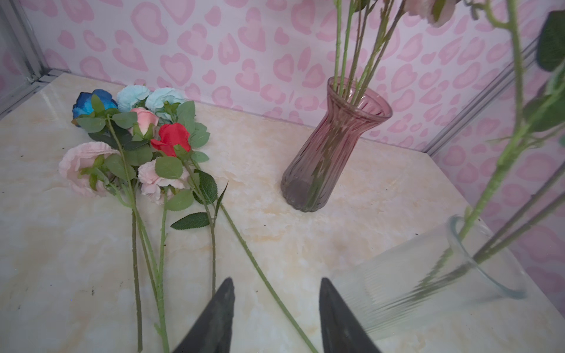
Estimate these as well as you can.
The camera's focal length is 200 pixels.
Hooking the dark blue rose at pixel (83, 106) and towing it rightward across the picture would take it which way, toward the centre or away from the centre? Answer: toward the centre
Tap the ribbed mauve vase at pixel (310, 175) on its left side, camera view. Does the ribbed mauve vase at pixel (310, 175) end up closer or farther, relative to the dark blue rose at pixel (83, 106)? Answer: farther
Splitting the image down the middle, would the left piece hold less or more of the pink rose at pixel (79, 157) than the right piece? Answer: more
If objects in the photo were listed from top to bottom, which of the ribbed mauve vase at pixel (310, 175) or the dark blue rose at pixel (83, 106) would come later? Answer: the ribbed mauve vase
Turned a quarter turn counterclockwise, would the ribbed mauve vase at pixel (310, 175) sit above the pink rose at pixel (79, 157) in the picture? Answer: yes
